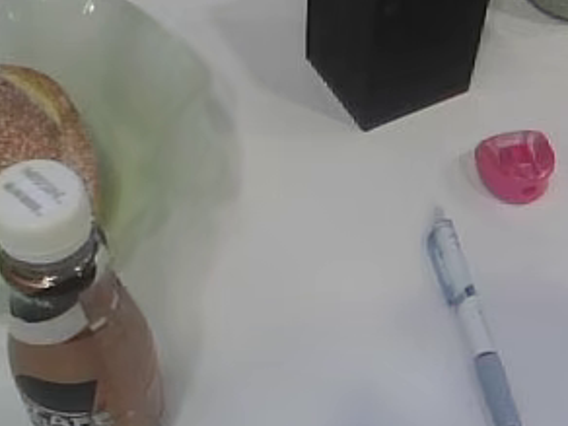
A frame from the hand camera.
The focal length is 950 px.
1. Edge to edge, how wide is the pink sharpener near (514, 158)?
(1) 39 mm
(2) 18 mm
1
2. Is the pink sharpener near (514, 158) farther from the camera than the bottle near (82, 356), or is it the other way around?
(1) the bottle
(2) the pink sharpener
2
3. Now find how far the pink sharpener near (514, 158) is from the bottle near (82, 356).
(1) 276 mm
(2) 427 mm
1
